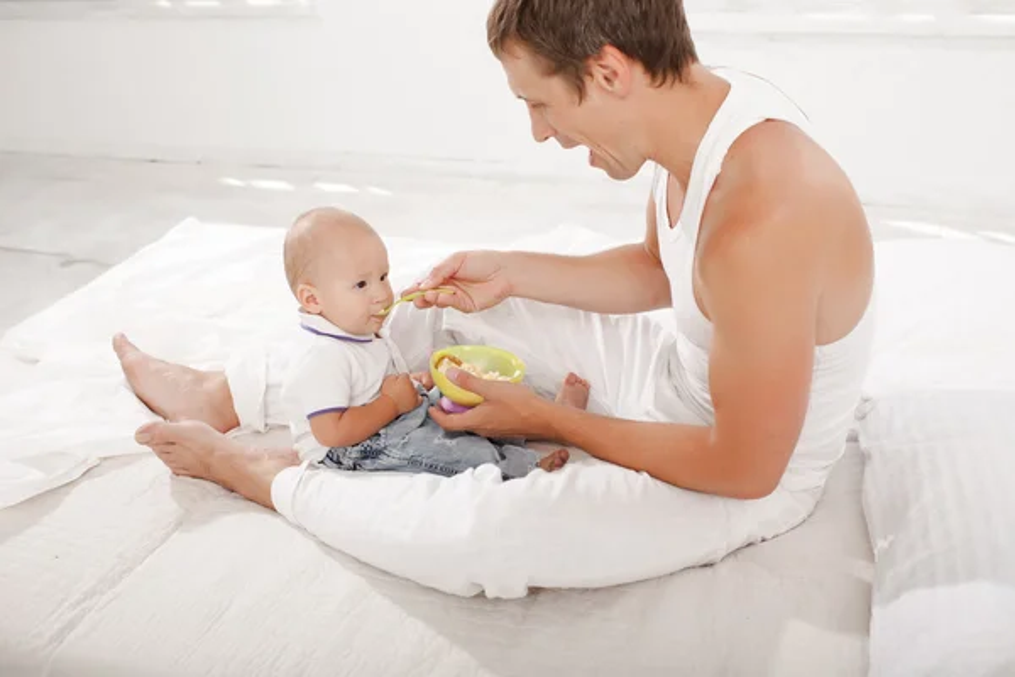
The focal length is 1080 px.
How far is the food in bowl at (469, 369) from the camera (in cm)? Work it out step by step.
Edge pixels: (437, 371), (511, 378)
Actual size ≈ 12.1 cm
Apparent size = √((511 - 437)² + (378 - 371)²) = 74 px
Distance from the camera = focal length × actual size / apparent size = 1080 × 12.1 / 74 = 176.6 cm
